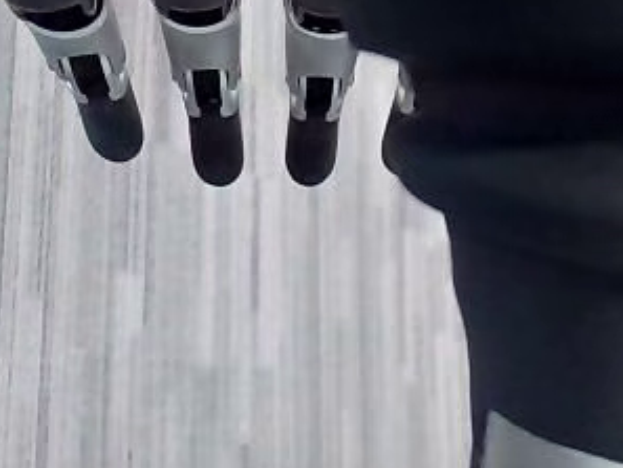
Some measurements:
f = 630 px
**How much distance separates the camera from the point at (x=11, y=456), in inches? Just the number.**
24.0

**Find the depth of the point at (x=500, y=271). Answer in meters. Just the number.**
0.059

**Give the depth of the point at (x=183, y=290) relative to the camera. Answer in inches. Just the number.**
29.8

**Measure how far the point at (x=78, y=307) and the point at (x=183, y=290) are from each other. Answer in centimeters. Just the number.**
12.5

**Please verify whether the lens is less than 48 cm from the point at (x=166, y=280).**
No

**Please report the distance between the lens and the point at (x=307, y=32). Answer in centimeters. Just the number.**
14.4

